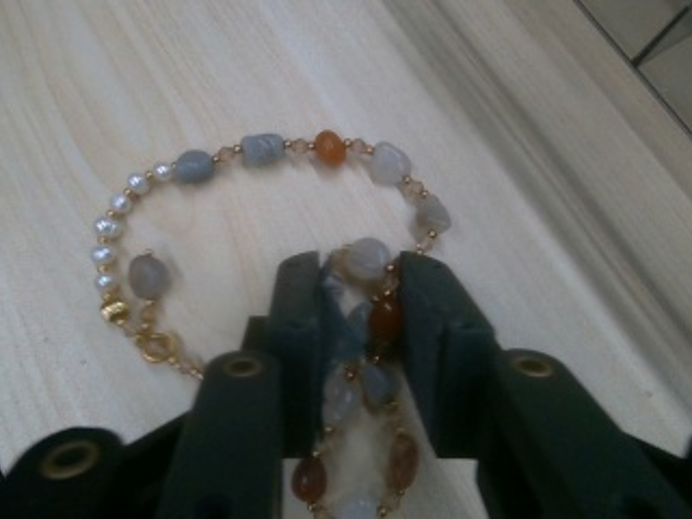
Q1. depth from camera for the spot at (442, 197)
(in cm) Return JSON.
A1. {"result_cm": 12.1}

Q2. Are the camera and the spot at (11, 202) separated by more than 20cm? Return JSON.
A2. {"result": false}

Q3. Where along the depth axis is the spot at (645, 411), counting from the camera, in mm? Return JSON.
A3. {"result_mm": 113}

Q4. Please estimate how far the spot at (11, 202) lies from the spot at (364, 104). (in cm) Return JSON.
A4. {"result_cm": 9.5}

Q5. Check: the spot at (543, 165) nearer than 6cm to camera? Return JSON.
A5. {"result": false}

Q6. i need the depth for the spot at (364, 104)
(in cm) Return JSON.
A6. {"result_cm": 12.5}

